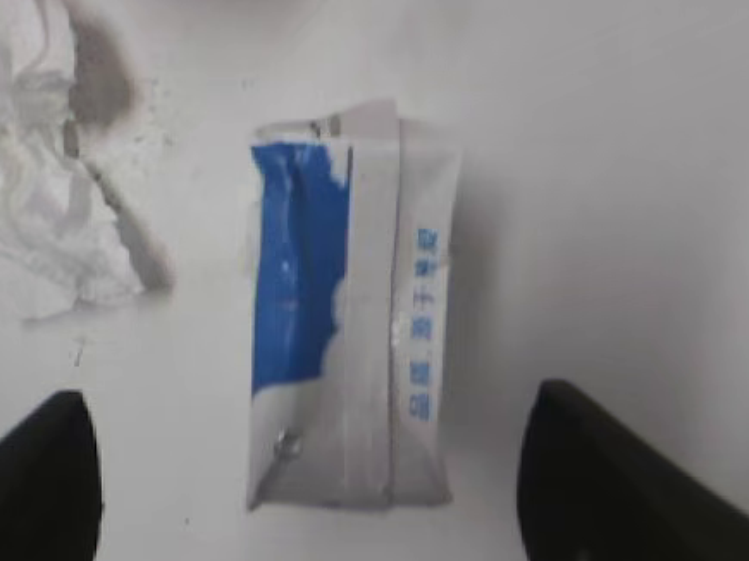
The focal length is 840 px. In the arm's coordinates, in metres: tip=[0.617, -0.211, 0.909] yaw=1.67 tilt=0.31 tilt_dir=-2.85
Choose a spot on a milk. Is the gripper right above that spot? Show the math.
Milk: at (343, 331)
Going straight down, the gripper lands at: (317, 414)
Error right in the image ≈ 0.004 m
Error up in the image ≈ 0.014 m
Image right, in the arm's axes = (cos(yaw), sin(yaw)) = (cos(1.67), sin(1.67)) = (-0.099, 0.995)
Image up, in the arm's axes = (-sin(yaw), cos(yaw)) = (-0.995, -0.099)
Move = error right * image right + error up * image up = 0.004 * (-0.099, 0.995) + 0.014 * (-0.995, -0.099) = (-0.014, 0.003) m
New position = tip + move = (0.617, -0.211) + (-0.014, 0.003) = (0.603, -0.208) m
Distance to move = sqrt((-0.014)^2 + 0.003^2) = 0.014 m
Lined up (within 0.02 m)? 0.014 < 0.02, so yes
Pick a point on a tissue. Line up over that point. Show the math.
Tissue: at (26, 176)
Going straight down, the gripper lands at: (317, 414)
Error right in the image ≈ -0.079 m
Error up in the image ≈ 0.040 m
Image right, in the arm's axes = (cos(yaw), sin(yaw)) = (cos(1.67), sin(1.67)) = (-0.099, 0.995)
Image up, in the arm's axes = (-sin(yaw), cos(yaw)) = (-0.995, -0.099)
Move = error right * image right + error up * image up = -0.079 * (-0.099, 0.995) + 0.040 * (-0.995, -0.099) = (-0.032, -0.083) m
New position = tip + move = (0.617, -0.211) + (-0.032, -0.083) = (0.585, -0.294) m
Distance to move = sqrt((-0.032)^2 + (-0.083)^2) = 0.089 m
Lined up already (within 0.02 m)? 0.089 >= 0.02, so no
